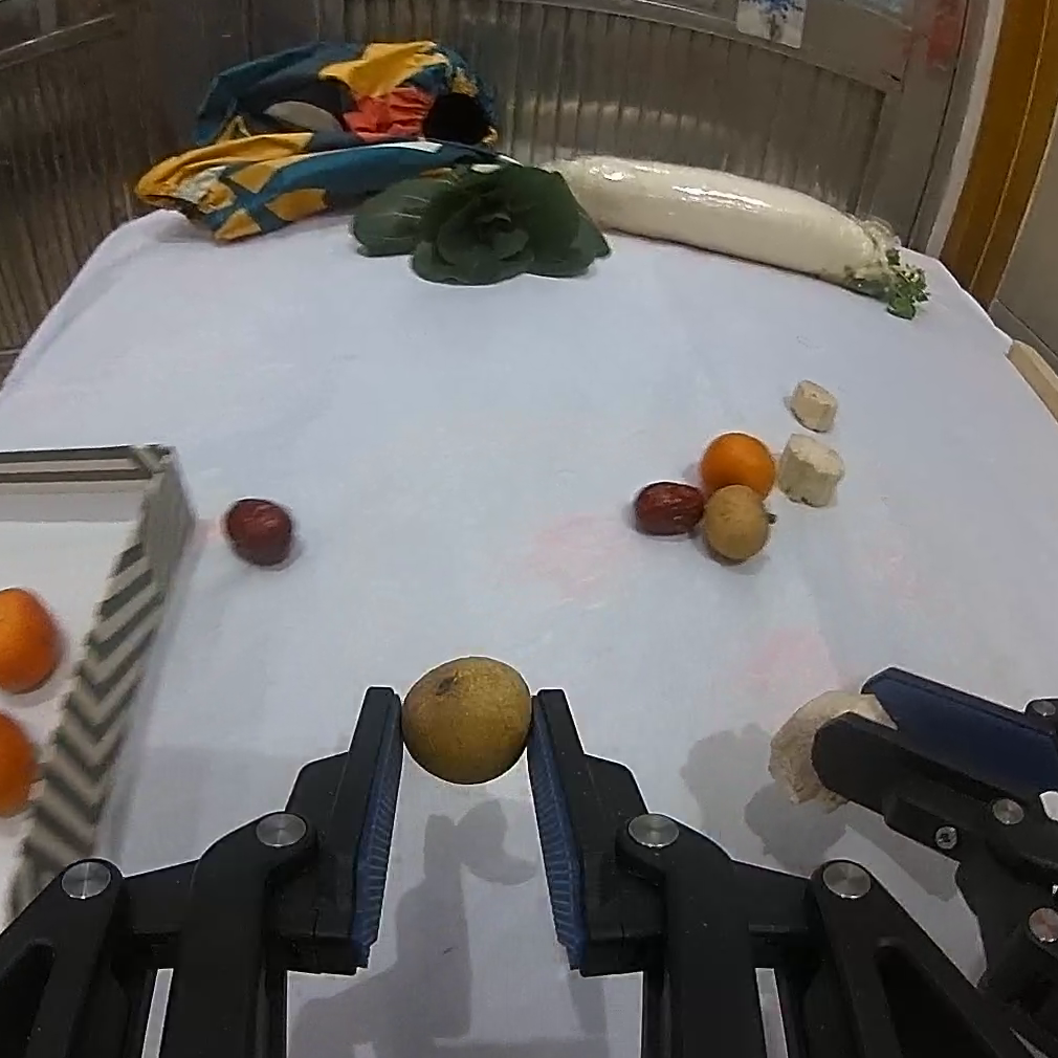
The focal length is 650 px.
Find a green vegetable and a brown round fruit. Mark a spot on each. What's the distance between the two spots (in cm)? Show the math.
Green vegetable: pixel (471, 226), depth ~ 38.7 cm
Brown round fruit: pixel (257, 524), depth ~ 21.4 cm
Difference in the image plane ~ 22.1 cm
Depth difference = 38.7 - 21.4 = 17.3 cm
Distance = sqrt(difference in the image plane**2 + depth difference**2) = sqrt(22.1**2 + 17.3**2) = 28.1 cm
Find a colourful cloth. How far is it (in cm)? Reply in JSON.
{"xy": [298, 160], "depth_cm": 41.1}
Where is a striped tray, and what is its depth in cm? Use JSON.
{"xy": [93, 718], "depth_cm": 15.4}
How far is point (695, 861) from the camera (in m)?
0.072
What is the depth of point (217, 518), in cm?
23.7
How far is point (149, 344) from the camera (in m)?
0.329
